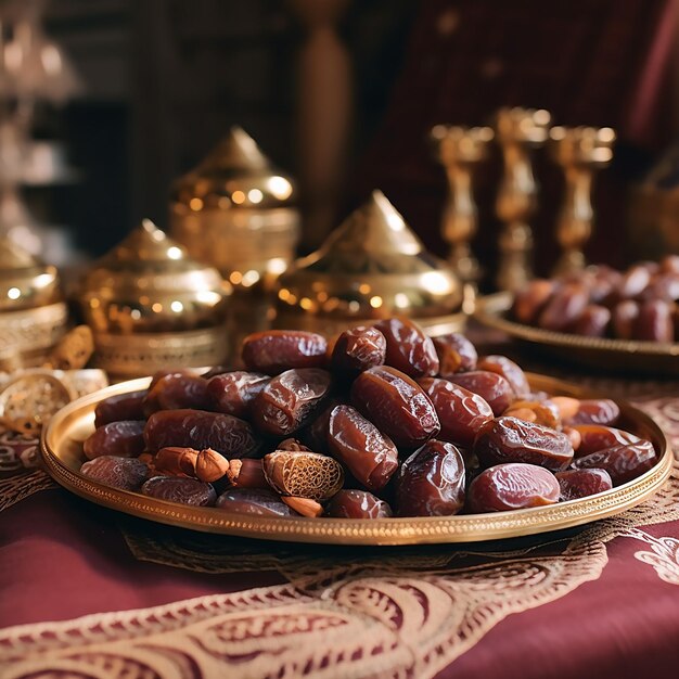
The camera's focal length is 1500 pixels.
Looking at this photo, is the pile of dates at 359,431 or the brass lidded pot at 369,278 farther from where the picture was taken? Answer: the brass lidded pot
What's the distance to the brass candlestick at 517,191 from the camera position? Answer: 1.198m
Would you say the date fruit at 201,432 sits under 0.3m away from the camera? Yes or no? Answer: no
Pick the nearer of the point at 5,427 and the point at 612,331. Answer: the point at 5,427
